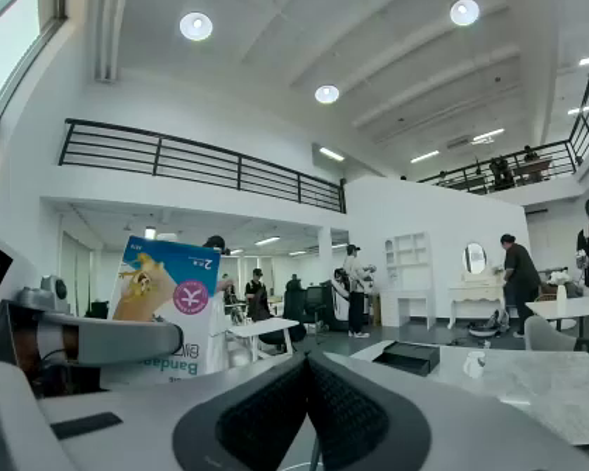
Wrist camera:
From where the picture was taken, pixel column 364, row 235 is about 500 centimetres away.
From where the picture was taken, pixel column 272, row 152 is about 469 centimetres away.
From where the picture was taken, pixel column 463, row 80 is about 423 centimetres away.
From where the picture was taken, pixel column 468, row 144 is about 603 centimetres away.
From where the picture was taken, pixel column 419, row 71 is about 443 centimetres away.
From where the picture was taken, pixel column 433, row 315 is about 347 centimetres away.
